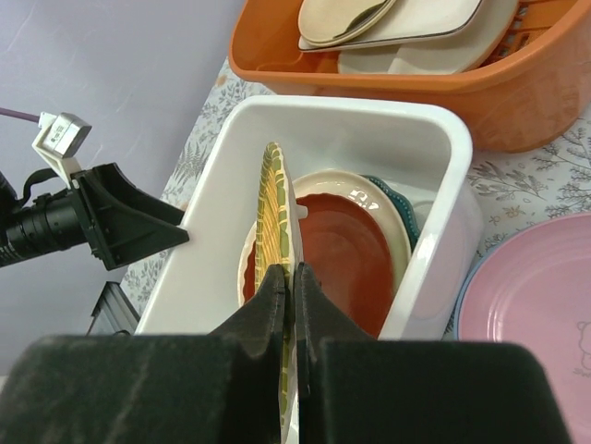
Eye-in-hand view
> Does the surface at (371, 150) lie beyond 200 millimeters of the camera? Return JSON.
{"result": true}
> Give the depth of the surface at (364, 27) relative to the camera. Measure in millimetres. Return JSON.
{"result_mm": 412}
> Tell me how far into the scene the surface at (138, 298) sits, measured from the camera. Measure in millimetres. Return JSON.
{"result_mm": 759}
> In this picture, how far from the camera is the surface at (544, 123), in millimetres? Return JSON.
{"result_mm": 298}
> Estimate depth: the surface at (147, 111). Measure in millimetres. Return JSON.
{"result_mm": 774}
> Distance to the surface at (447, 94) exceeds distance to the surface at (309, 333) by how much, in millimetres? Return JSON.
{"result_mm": 182}
